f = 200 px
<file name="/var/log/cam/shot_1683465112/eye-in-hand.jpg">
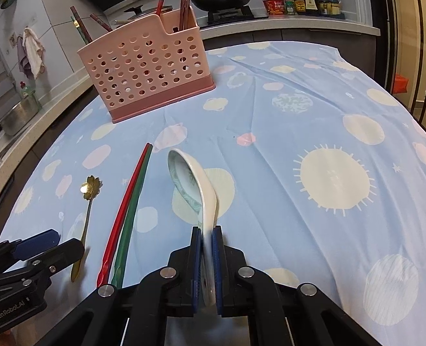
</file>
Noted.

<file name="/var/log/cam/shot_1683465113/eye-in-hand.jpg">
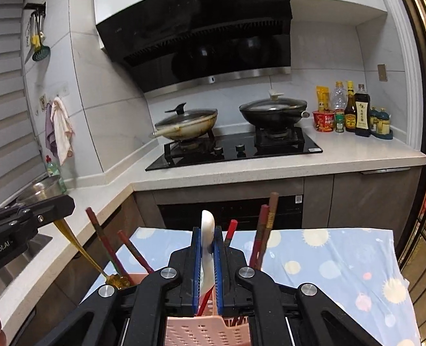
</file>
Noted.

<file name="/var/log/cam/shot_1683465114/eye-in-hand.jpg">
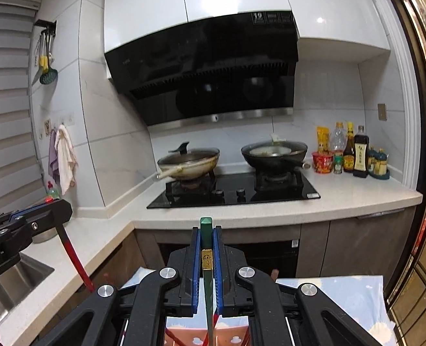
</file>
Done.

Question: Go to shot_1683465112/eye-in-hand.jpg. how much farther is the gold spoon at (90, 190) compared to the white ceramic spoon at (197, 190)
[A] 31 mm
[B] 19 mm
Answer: A

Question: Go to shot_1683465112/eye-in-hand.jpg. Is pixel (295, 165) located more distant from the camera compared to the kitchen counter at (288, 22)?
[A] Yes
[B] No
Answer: B

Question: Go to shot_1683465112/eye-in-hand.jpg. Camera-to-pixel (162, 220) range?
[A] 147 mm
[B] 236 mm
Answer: A

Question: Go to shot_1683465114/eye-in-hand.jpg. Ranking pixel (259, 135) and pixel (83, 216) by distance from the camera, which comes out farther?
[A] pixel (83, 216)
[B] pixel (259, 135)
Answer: B

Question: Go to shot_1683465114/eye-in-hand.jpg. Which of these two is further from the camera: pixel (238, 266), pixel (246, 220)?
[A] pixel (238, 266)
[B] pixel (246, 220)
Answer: B

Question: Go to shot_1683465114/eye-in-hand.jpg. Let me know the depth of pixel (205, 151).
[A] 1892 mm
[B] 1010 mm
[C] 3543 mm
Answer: B

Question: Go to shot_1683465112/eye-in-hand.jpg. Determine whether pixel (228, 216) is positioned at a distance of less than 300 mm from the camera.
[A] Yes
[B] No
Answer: A

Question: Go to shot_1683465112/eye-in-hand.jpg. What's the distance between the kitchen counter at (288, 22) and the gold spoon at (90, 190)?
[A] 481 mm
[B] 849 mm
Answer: B

